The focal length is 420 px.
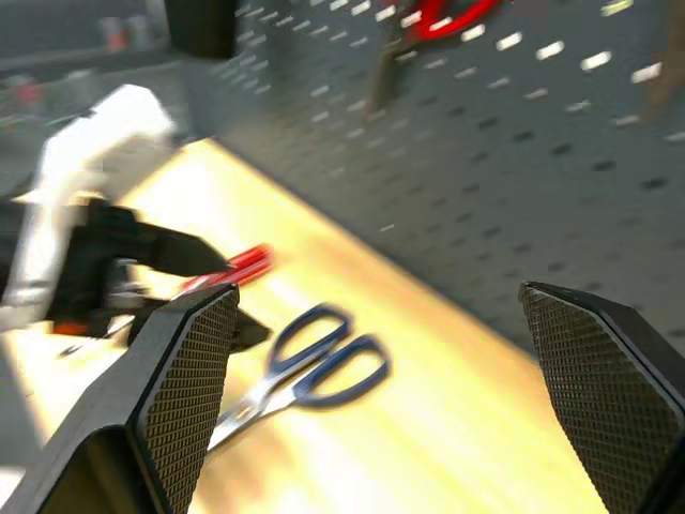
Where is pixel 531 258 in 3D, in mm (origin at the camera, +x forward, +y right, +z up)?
(280, 130, -1)

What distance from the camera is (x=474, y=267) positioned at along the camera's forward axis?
322 millimetres

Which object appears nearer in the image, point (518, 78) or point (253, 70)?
point (518, 78)

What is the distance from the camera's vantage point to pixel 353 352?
317mm

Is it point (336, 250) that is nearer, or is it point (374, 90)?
point (374, 90)

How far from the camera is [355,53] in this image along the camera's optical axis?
12.26 inches

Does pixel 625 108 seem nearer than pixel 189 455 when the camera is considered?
No

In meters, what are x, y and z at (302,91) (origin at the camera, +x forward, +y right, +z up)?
(0.381, -0.031, 0.150)

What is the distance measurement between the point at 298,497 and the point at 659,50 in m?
0.286

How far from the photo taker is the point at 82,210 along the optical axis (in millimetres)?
176

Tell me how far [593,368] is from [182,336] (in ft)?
0.243

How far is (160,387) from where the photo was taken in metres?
0.064

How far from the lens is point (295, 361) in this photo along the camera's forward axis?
0.306 meters

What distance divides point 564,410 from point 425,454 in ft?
0.636

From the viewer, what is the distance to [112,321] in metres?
0.192

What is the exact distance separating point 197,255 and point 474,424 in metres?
0.208

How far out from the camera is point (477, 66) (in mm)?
246

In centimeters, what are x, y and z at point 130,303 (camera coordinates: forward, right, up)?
(19.6, -9.7, -2.2)

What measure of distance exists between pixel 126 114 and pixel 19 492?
0.494ft

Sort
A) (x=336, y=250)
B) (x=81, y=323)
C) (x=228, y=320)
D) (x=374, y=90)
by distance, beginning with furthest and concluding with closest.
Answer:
(x=336, y=250) → (x=374, y=90) → (x=81, y=323) → (x=228, y=320)

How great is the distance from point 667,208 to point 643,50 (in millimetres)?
77

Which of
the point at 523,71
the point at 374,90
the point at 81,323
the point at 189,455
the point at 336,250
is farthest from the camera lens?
the point at 336,250

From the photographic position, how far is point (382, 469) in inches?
9.89
